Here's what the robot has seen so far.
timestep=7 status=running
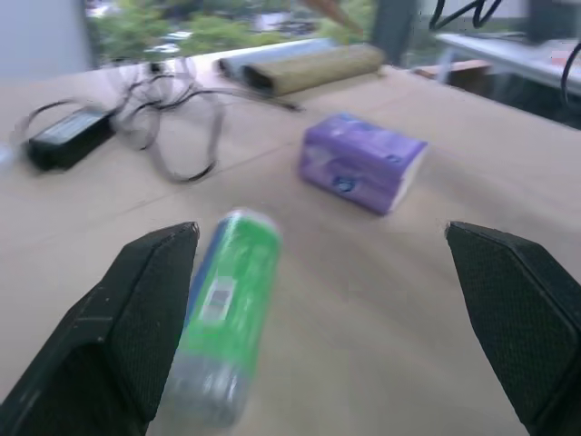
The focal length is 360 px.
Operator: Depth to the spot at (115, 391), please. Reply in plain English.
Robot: About 61 mm from the camera.
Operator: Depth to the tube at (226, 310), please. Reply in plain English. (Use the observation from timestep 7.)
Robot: 207 mm.
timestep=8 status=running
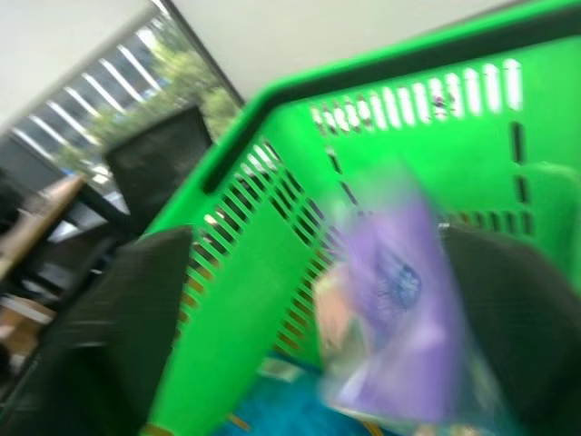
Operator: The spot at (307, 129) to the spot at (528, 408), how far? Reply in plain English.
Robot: ~275 mm
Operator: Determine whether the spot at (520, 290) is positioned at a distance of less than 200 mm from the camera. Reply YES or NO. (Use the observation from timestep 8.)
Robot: YES.
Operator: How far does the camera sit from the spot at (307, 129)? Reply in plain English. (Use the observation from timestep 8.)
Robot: Depth: 317 mm.
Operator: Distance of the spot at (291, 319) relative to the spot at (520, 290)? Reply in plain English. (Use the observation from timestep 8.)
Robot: Just about 286 mm.
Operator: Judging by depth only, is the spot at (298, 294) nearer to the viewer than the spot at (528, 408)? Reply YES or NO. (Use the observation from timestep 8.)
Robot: NO.
